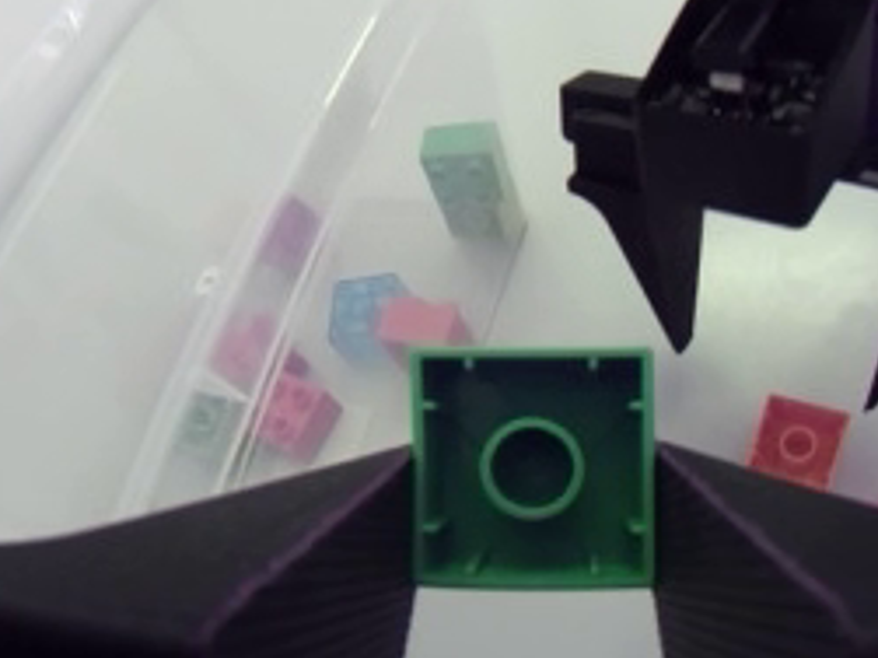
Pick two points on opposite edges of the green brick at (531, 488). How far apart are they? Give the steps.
Real size ≈ 3.2 cm
Opposite edges: (531, 351), (531, 589)
Apparent size = 589 - 351 = 238 px
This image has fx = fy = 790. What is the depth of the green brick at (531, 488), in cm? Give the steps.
Depth = focal length · real size / apparent size = 790 · 3.2 / 238 = 10.6 cm
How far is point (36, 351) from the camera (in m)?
0.28
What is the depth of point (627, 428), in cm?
10.3
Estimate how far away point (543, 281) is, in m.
0.36
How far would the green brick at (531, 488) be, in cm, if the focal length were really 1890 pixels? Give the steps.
Depth = focal length · real size / apparent size = 1890 · 3.2 / 238 = 25.4 cm
